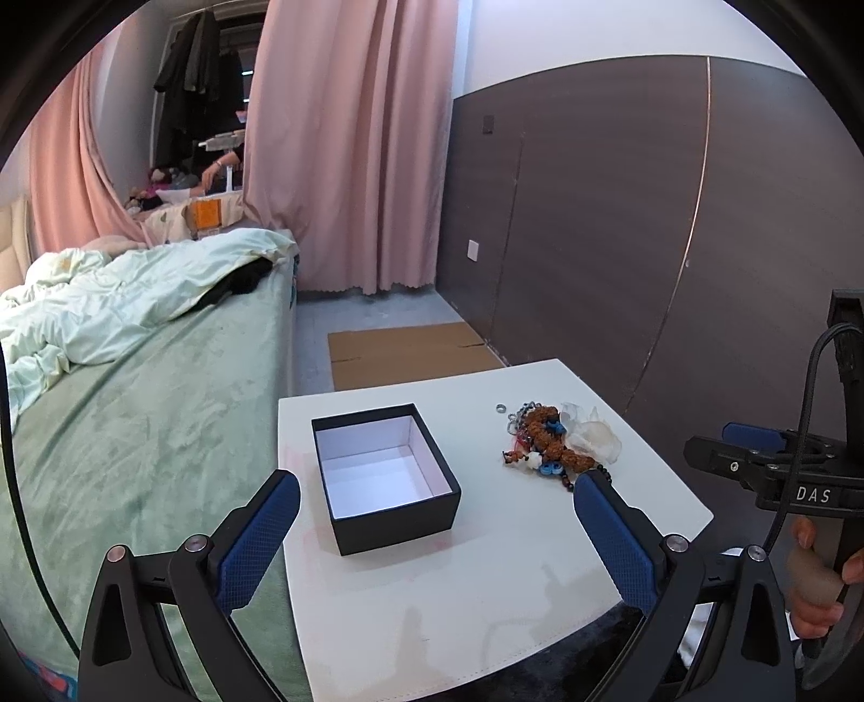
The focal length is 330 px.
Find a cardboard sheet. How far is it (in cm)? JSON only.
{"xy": [403, 354], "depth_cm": 138.2}
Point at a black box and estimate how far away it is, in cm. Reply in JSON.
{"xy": [391, 488], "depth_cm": 31.2}
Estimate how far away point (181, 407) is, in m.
0.365
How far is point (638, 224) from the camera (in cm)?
66.4
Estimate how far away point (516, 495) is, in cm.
31.9
